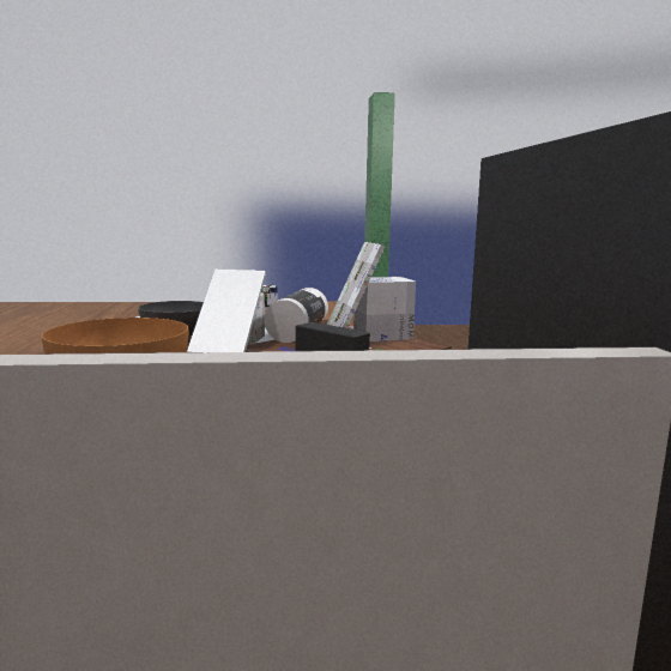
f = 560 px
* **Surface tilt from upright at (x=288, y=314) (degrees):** 0 degrees
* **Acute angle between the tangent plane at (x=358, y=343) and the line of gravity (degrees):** 1 degree
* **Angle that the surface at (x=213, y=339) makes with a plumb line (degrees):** 49 degrees
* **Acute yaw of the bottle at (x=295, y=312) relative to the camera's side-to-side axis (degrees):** 77 degrees
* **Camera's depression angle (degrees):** 12 degrees
